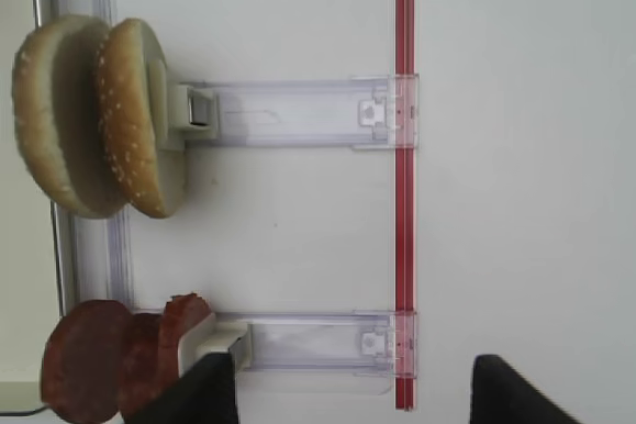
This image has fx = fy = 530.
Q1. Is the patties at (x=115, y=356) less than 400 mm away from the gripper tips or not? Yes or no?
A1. yes

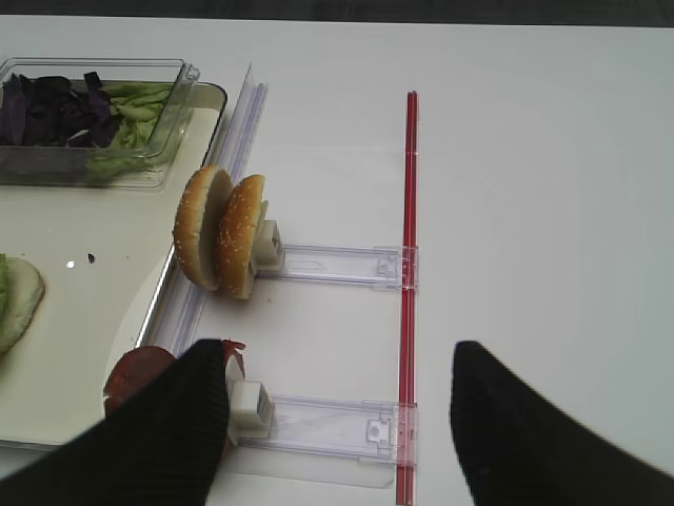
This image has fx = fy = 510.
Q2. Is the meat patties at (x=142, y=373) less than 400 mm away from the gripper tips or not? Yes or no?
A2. yes

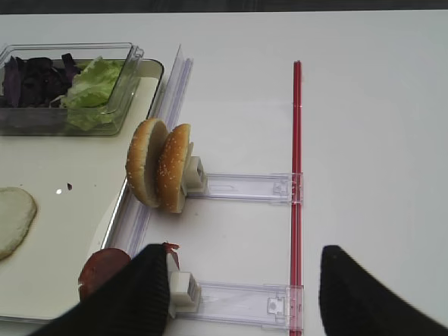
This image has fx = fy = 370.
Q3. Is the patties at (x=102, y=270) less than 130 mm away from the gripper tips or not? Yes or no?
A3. no

